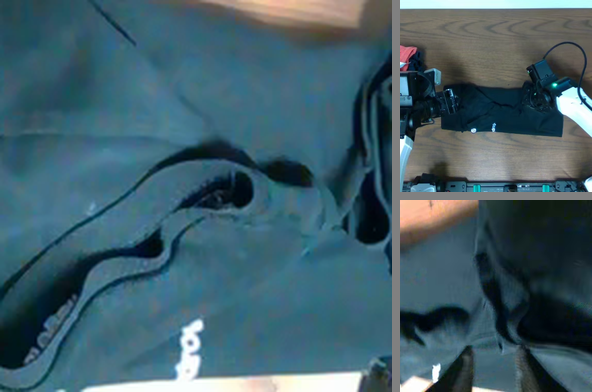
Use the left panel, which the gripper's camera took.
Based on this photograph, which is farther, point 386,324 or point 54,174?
point 386,324

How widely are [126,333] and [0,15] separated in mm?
140

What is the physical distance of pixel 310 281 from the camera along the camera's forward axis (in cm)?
35.9

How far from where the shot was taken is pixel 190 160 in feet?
0.952

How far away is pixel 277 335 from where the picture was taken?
1.138 feet

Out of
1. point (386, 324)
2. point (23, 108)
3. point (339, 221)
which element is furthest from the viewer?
point (386, 324)

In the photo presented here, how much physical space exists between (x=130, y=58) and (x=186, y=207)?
72 millimetres

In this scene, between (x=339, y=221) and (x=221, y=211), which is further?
(x=339, y=221)

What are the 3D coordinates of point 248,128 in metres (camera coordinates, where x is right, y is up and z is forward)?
(0.023, 0.031, 0.310)

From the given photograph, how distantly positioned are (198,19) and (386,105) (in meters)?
0.116

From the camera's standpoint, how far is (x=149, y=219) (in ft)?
0.934

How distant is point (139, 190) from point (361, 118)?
0.136 metres

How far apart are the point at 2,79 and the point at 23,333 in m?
0.098

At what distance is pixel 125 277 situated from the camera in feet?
0.930

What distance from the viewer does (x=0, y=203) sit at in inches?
9.59

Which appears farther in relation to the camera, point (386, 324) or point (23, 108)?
point (386, 324)

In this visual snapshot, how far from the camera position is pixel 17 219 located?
0.252 m

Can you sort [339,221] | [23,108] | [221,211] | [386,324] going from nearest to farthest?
[23,108] < [221,211] < [339,221] < [386,324]

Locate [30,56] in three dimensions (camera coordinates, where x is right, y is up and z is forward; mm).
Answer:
(-60, 51, 237)

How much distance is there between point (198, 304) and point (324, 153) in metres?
0.102

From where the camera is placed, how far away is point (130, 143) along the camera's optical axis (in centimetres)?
26.5

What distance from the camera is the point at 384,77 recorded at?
351 mm

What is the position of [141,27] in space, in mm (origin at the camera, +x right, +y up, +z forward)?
(-23, 70, 275)
